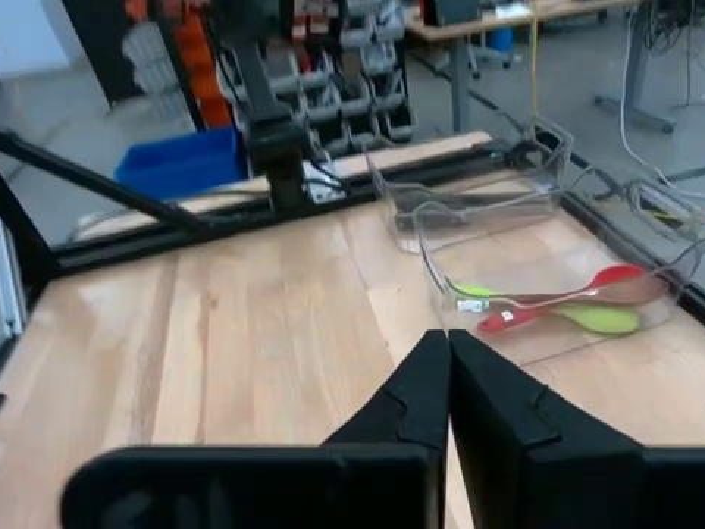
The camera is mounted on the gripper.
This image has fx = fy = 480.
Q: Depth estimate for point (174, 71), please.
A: roughly 99.0 inches
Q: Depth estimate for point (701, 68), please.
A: roughly 133.0 inches
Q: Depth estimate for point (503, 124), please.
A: roughly 119.4 inches
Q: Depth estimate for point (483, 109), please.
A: roughly 130.2 inches
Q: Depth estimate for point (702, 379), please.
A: roughly 15.2 inches
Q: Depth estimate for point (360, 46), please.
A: roughly 84.1 inches
